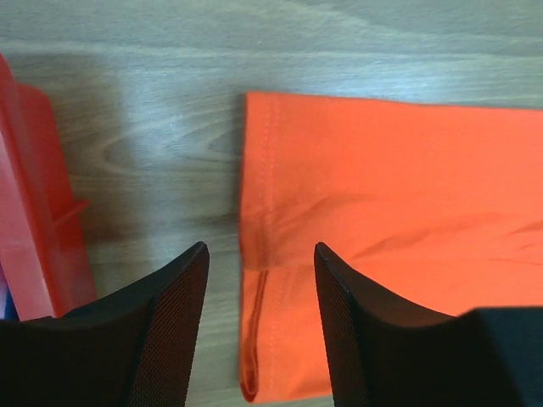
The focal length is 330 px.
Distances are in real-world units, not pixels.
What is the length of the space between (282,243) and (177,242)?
0.210ft

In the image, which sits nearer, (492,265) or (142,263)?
(142,263)

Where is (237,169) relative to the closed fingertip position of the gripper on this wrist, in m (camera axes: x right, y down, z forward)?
(-0.015, -0.041, 0.046)

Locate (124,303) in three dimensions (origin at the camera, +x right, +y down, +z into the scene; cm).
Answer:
(-3.7, 2.4, 8.2)

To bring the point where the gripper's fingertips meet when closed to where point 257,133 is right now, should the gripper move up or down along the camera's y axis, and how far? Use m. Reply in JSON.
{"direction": "up", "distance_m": 0.060}

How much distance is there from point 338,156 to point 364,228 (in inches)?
2.03

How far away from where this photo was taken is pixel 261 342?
0.739 feet

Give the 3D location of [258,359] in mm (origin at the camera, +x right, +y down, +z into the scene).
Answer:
(-10, 104, 225)

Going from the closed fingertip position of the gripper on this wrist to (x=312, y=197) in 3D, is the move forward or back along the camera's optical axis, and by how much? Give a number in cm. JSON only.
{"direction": "forward", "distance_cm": 5.7}

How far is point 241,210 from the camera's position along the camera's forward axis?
0.192 m

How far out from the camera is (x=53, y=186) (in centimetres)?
15.6

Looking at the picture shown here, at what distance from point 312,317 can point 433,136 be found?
143mm

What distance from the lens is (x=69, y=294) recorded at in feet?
0.419

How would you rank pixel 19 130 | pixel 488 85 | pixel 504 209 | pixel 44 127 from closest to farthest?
pixel 19 130 → pixel 44 127 → pixel 488 85 → pixel 504 209

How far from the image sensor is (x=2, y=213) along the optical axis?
0.346 feet

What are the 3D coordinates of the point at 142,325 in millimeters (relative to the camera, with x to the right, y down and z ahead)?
(-30, 27, 76)

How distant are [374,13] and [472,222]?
0.153 m

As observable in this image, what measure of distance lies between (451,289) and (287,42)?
0.673 feet

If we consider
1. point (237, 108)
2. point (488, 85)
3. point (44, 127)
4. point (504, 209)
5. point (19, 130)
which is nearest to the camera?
point (19, 130)

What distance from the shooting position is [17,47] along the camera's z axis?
6.35 inches

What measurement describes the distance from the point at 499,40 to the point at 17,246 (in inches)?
10.60

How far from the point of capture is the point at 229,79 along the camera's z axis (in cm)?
18.2

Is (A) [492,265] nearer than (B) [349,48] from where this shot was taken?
No

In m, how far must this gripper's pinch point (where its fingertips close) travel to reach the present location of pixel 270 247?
0.060

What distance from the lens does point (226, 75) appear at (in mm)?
181

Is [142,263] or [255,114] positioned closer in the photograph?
[255,114]

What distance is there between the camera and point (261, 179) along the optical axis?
0.195m
